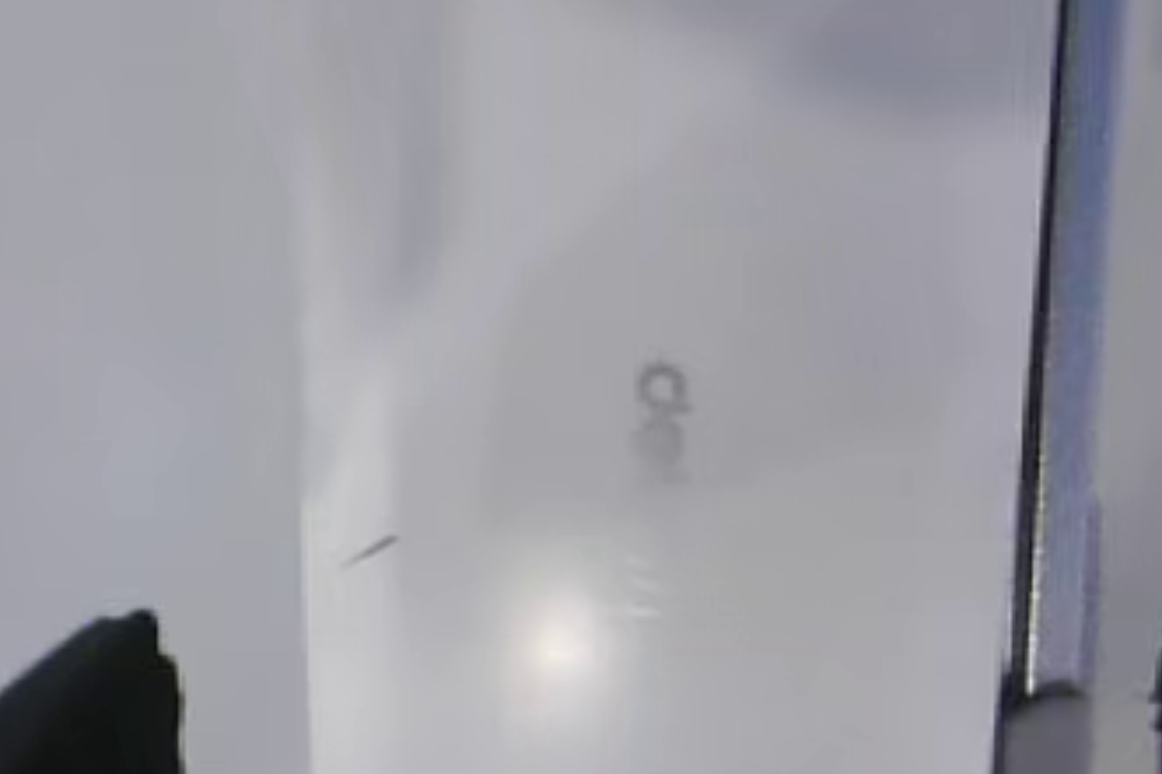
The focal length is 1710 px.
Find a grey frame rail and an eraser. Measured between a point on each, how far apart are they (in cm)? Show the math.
Grey frame rail: pixel (1090, 110), depth ≈ 16.9 cm
Eraser: pixel (666, 334), depth ≈ 13.8 cm
Gap across the image ≈ 4.7 cm
Depth gap = 16.9 − 13.8 = 3.1 cm
Total distance = √(gap across the image² + depth gap²) = √(4.7² + 3.1²) = 5.6 cm
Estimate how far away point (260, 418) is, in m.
0.18
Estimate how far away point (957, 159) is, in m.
0.14
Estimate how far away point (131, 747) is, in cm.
10.9
